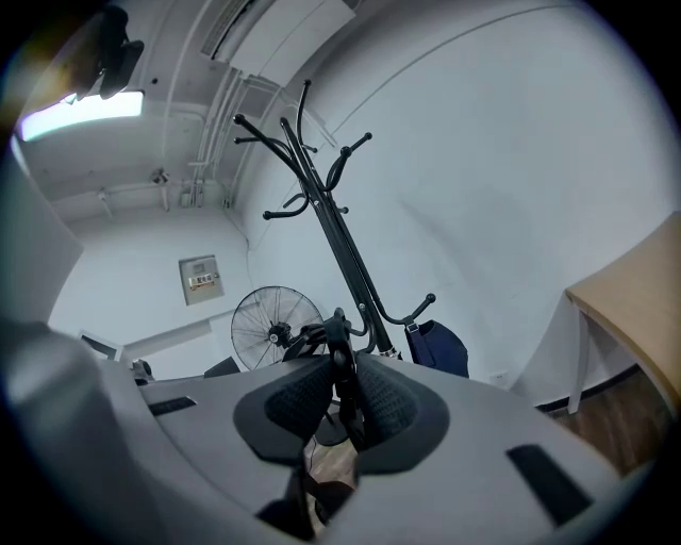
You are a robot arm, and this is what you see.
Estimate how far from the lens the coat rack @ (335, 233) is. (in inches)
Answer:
~14.1 in
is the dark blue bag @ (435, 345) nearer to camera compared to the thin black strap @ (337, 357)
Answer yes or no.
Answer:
no
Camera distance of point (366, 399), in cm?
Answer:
~8.8 cm
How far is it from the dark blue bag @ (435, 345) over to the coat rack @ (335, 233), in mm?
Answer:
~321 mm
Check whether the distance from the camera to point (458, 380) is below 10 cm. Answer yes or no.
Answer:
yes
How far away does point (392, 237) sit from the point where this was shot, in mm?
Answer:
~879 mm
